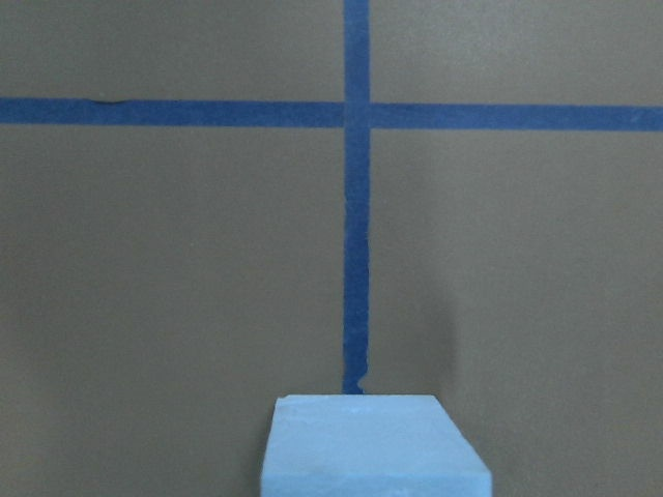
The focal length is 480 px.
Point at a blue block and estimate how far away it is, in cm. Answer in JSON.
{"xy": [335, 445], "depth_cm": 13.4}
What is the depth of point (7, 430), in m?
0.180
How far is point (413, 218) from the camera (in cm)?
18.5
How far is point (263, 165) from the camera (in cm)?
18.2
